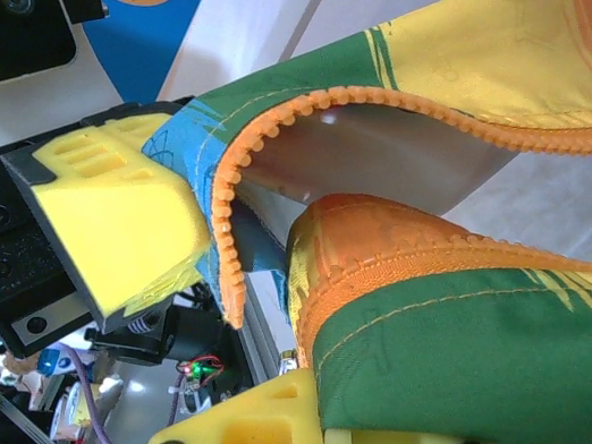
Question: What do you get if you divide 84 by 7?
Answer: You get 12.

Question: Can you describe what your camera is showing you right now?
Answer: A colourful fabric item with an open zipper fills much of the view, with its two edges spread apart. Yellow gripper fingers are at the left and bottom, next to the cloth. Behind them are black equipment, some wires and a pale surface.

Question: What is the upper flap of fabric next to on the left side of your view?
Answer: The upper flap's blue end is right next to a yellow gripper finger.

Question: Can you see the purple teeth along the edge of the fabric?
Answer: The teeth along the fabric's edge are orange, not purple.

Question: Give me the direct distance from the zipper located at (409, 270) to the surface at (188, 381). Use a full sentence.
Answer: The direct distance between the zipper located at (409, 270) and the surface at (188, 381) works out to 19.7 in.

